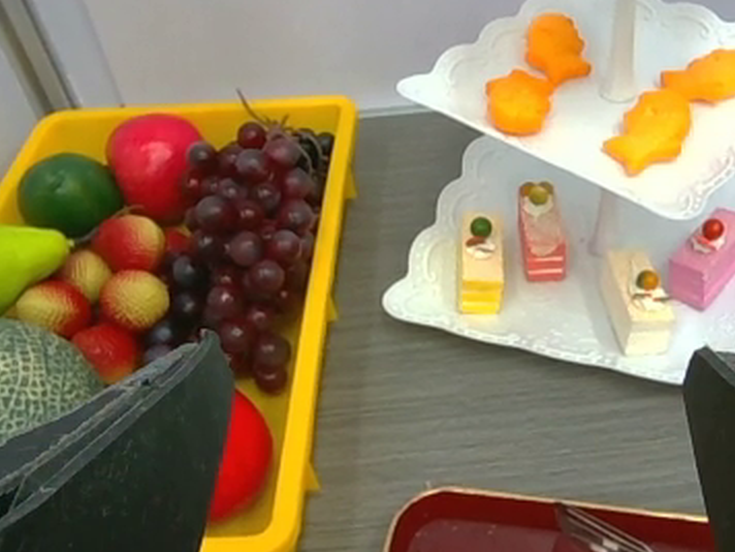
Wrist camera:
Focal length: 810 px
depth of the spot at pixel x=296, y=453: 41.3 centimeters
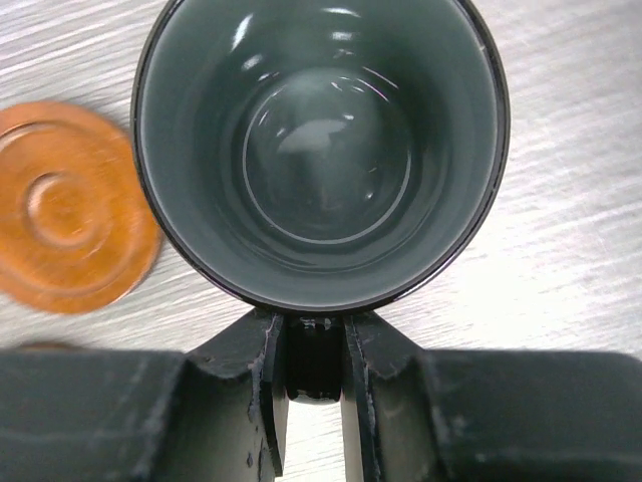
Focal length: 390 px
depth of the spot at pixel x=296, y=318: 10.6 centimeters
